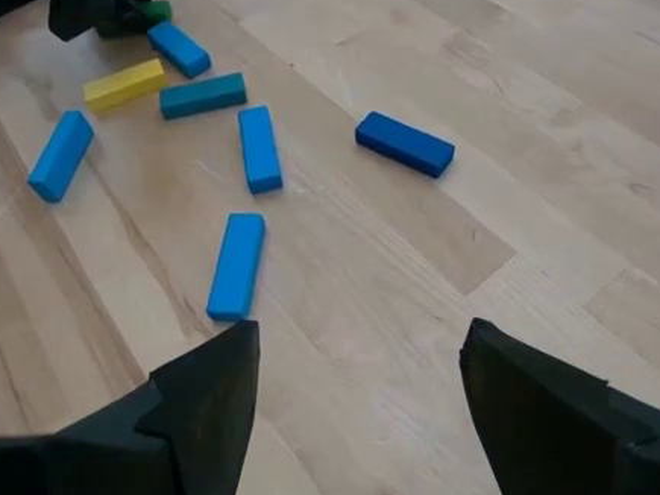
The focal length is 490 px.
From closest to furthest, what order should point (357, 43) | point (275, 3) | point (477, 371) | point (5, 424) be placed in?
point (477, 371) → point (5, 424) → point (357, 43) → point (275, 3)

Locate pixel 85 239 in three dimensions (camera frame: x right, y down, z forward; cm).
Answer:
(-18.4, -0.6, 36.3)

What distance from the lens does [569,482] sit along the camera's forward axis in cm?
6.8

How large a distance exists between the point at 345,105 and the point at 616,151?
208 millimetres

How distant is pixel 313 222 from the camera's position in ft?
1.155

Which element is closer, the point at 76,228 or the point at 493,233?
the point at 493,233

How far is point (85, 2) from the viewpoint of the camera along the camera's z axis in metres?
0.388

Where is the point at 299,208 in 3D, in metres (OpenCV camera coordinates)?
(-0.023, -0.028, 0.360)

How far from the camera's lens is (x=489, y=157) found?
367mm

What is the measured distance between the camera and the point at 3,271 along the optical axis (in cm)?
35.6

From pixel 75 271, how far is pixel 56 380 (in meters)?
0.081

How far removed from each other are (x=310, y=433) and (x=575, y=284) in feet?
0.616

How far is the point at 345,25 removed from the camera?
0.464 meters

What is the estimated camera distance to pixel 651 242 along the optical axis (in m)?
0.320

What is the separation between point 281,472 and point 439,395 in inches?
3.90

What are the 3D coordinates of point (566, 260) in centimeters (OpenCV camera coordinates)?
(15.2, 0.8, 31.8)

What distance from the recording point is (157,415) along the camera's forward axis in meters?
0.062

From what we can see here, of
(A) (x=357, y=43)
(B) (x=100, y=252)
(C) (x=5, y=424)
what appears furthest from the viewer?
(A) (x=357, y=43)

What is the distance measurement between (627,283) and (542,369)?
272 millimetres

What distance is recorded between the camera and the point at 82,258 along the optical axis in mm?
354

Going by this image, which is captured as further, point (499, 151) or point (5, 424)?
point (499, 151)

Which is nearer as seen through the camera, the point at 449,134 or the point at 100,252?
the point at 100,252

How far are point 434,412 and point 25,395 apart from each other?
0.838ft
